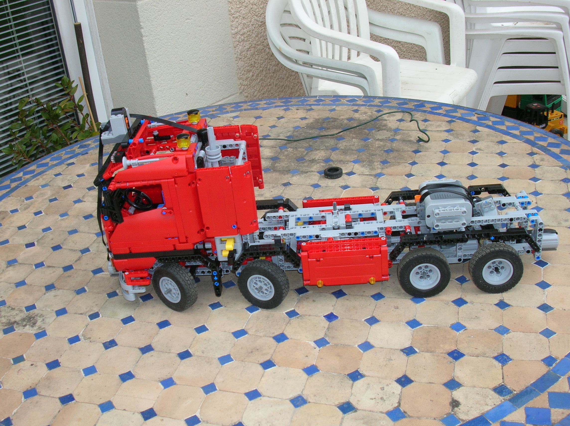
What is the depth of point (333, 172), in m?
1.170
